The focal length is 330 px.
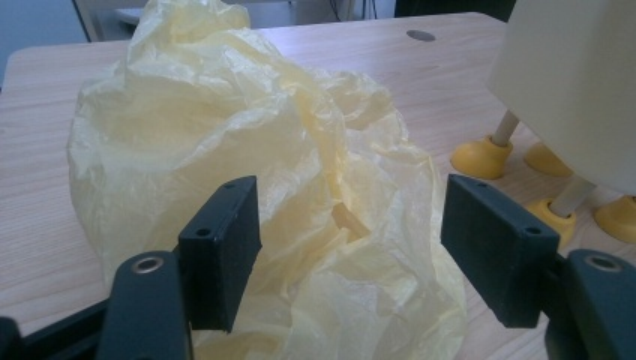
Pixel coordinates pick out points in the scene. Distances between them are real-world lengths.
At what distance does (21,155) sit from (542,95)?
0.371m

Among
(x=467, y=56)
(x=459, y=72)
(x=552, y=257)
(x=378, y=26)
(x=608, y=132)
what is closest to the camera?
(x=552, y=257)

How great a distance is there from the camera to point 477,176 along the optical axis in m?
0.284

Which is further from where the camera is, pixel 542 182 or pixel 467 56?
pixel 467 56

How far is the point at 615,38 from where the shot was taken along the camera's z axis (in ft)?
0.529

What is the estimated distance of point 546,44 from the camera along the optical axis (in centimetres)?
19.6

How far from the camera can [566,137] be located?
19.3 cm

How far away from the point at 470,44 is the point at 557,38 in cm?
39.2

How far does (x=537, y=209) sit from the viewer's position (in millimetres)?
233

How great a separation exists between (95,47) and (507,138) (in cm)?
45.7

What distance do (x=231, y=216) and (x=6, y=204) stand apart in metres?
0.229

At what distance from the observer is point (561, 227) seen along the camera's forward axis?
0.224m

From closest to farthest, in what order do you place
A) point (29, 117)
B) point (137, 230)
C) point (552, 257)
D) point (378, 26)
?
1. point (552, 257)
2. point (137, 230)
3. point (29, 117)
4. point (378, 26)

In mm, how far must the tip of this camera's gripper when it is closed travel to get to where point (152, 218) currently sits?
69

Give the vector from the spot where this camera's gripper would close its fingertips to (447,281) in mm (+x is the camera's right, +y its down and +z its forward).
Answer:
(62, 49, 66)

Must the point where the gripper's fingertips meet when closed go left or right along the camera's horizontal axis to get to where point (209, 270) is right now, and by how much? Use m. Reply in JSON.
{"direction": "left", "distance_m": 0.033}

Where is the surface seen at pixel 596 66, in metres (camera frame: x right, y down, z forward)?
(0.147, -0.060, 0.172)

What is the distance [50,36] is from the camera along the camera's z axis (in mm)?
1140

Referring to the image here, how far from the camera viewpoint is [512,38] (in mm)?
221

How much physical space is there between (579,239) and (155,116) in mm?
300

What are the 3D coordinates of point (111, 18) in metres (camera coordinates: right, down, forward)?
(-1.121, -0.874, 1.747)

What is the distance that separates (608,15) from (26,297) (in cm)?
33.5

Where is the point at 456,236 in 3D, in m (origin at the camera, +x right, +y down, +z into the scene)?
(0.041, 0.016, 0.096)

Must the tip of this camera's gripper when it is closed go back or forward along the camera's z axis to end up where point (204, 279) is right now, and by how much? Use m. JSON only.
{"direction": "back", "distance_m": 0.044}

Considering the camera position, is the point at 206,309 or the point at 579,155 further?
the point at 579,155

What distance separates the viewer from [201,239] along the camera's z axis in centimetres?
6.8
